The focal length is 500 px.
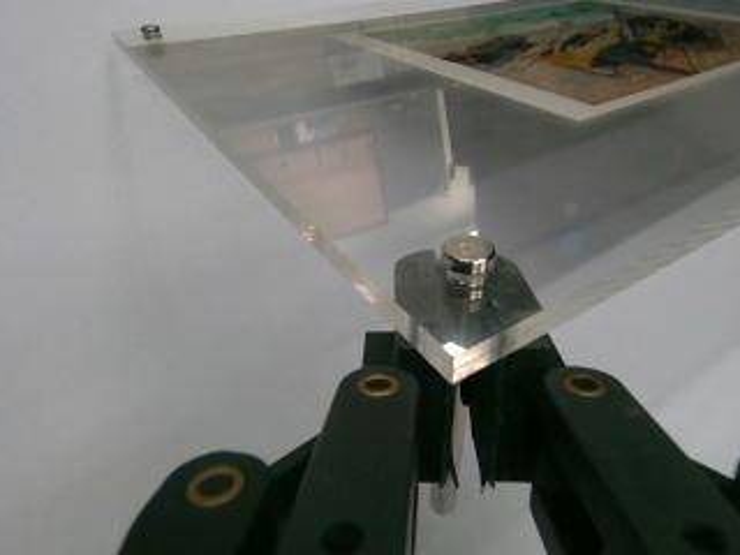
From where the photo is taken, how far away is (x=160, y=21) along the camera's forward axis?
0.28m

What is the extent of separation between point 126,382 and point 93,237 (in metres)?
0.06

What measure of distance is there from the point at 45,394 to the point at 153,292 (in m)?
0.04

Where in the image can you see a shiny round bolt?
(465, 253)

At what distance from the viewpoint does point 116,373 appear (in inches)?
5.48

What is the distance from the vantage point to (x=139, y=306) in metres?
0.15

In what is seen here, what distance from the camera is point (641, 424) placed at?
0.06 meters

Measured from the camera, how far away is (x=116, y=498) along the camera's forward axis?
11.9cm

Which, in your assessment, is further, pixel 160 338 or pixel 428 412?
pixel 160 338

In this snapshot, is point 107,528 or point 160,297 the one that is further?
point 160,297

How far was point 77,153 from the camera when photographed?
195 millimetres

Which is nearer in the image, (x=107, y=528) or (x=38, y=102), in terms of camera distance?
(x=107, y=528)

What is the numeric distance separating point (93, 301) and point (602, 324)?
0.528 feet

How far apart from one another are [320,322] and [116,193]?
0.298ft

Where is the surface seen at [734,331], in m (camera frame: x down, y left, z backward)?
(0.019, -0.128, -0.168)

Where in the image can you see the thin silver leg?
(449, 491)

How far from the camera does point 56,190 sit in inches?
7.14

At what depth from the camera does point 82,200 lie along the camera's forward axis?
0.588ft

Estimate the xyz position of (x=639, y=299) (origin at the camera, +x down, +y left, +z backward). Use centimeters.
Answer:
(0.8, -9.6, -17.3)
